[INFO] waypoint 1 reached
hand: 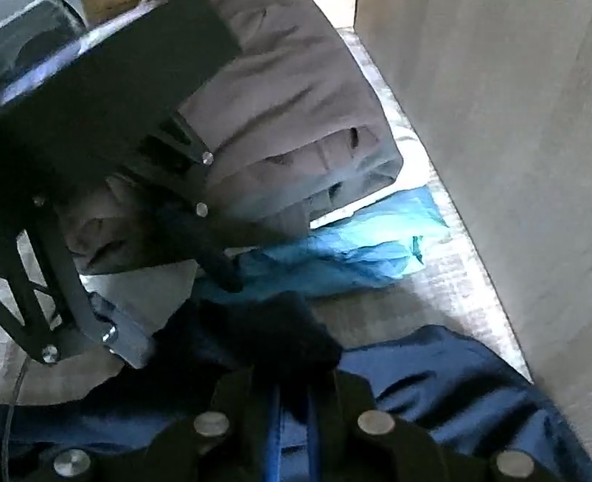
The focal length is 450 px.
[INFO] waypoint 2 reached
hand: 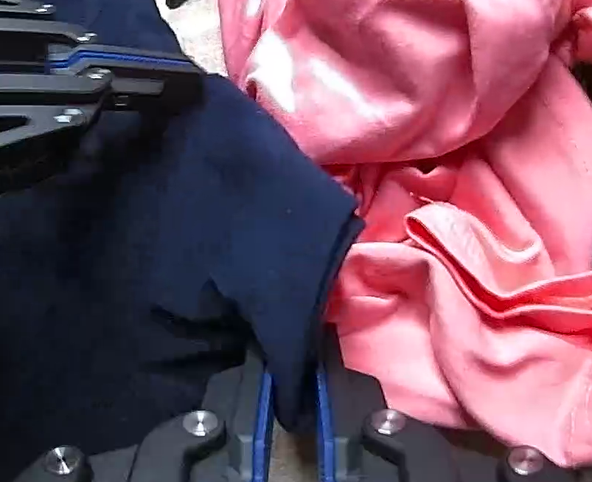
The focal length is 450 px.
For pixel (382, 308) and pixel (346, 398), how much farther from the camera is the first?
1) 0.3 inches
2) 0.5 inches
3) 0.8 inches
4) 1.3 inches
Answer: 4
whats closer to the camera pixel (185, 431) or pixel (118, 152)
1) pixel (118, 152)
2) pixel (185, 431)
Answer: 2
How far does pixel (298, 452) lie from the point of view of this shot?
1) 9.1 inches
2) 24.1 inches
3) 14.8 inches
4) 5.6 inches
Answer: 4
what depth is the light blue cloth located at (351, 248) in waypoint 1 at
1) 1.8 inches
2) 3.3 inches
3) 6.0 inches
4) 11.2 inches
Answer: 4
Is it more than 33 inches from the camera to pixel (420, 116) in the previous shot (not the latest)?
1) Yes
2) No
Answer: 2
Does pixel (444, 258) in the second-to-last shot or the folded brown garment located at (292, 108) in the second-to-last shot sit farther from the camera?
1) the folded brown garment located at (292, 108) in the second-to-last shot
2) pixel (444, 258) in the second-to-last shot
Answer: 2
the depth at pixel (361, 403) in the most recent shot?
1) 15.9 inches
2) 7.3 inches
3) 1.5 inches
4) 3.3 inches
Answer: 4
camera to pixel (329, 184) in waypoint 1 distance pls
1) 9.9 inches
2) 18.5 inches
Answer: 1
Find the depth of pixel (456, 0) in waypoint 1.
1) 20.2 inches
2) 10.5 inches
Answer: 2
